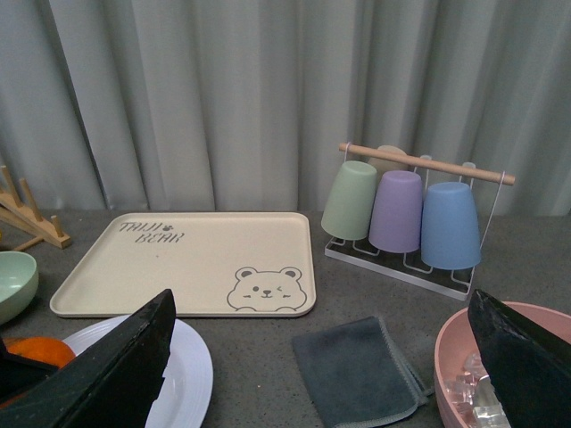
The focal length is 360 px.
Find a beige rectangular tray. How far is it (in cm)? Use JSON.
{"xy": [227, 263], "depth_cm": 61.0}
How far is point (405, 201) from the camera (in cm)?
50.4
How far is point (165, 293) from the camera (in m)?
0.095
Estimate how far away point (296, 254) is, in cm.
63.1
